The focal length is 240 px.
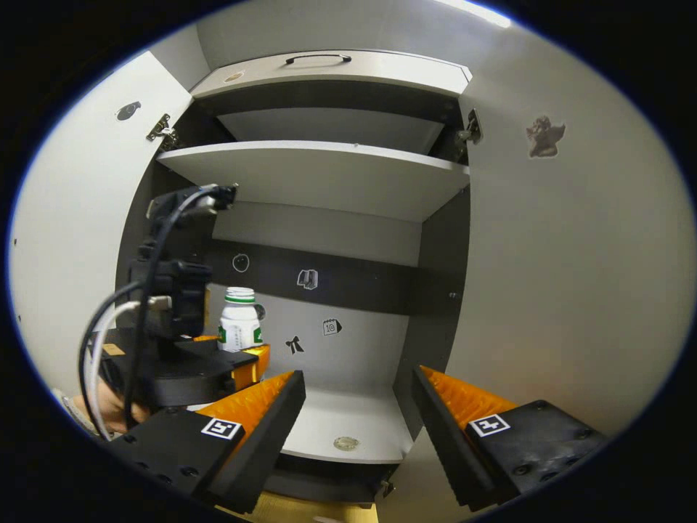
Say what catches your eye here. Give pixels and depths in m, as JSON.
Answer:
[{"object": "dark-walled cabinet", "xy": [329, 171], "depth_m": 0.311}]

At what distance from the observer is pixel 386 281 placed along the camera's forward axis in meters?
0.481

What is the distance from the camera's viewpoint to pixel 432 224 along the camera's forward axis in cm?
41.9

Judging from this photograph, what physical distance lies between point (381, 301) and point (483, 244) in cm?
31.4

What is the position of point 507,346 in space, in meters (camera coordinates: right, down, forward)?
(0.113, 0.068, 0.127)

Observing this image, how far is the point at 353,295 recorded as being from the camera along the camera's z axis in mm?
480

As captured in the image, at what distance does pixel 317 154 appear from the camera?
0.266m

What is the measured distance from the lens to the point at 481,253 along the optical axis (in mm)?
192

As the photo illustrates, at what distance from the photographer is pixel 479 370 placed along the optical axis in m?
0.150

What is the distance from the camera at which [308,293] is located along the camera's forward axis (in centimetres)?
48.0

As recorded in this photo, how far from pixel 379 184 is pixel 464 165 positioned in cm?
13.3

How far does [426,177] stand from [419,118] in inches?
6.95

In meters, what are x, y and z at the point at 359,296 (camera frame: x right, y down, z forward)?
(0.024, 0.084, 0.479)

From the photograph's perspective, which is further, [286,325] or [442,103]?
[286,325]

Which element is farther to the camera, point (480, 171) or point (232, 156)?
point (232, 156)

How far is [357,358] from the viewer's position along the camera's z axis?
18.57 inches

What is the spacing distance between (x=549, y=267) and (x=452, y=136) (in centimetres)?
31.7

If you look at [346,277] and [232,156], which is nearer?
[232,156]
